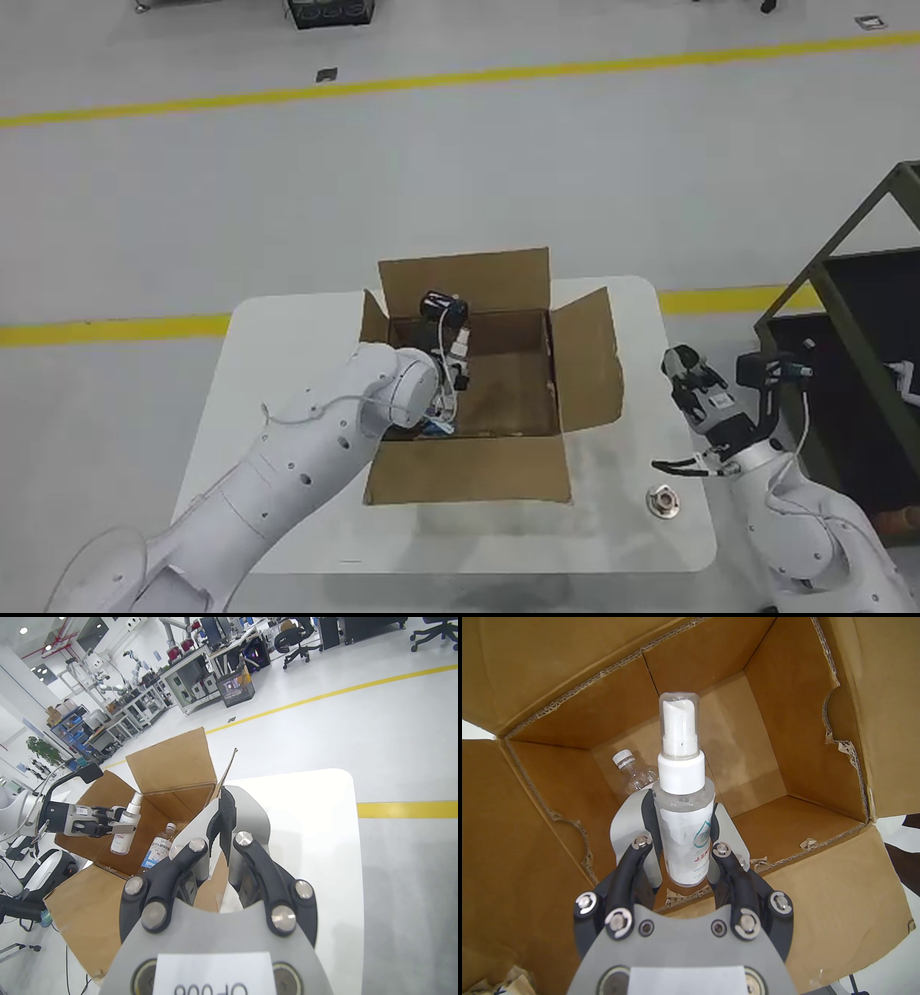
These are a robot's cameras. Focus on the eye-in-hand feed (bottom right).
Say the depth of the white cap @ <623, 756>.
About 10.0 inches
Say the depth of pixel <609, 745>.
About 11.3 inches
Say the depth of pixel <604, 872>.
About 7.8 inches
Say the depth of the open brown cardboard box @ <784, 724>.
About 9.2 inches
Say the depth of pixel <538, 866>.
About 5.2 inches
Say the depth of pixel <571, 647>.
About 4.3 inches
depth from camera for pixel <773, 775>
About 12.0 inches
